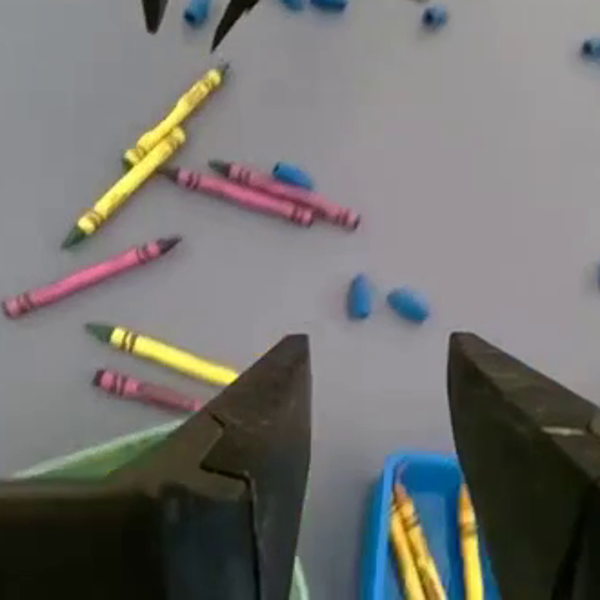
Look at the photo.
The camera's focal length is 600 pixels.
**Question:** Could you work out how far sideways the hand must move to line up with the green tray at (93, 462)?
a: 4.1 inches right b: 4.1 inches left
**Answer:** b: 4.1 inches left

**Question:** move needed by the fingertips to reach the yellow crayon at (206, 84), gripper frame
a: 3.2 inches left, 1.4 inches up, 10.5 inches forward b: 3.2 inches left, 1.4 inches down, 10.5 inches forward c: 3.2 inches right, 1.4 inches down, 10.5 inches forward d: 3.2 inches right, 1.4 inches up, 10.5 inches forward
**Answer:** a: 3.2 inches left, 1.4 inches up, 10.5 inches forward

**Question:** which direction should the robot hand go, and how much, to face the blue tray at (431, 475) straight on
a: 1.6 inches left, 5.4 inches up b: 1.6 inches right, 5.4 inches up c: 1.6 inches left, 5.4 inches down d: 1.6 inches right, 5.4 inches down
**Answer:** d: 1.6 inches right, 5.4 inches down

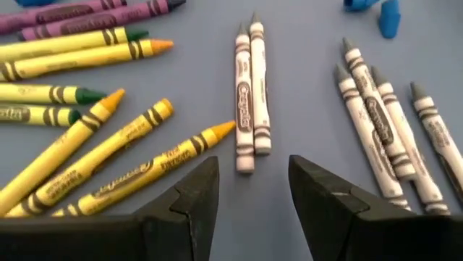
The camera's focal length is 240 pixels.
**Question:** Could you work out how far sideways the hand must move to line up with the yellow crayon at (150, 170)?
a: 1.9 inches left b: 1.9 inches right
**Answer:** a: 1.9 inches left

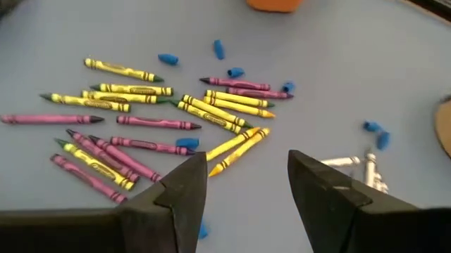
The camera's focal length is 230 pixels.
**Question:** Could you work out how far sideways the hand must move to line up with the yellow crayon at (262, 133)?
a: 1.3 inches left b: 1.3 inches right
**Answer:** b: 1.3 inches right

